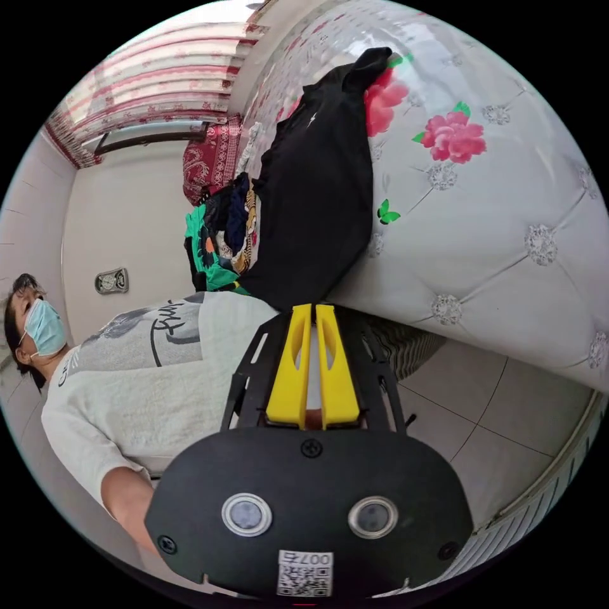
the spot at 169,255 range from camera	1887 millimeters
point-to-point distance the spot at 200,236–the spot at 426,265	1294 millimeters
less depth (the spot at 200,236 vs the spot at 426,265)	the spot at 426,265
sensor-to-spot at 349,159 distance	233 millimeters
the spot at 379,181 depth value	207 millimeters
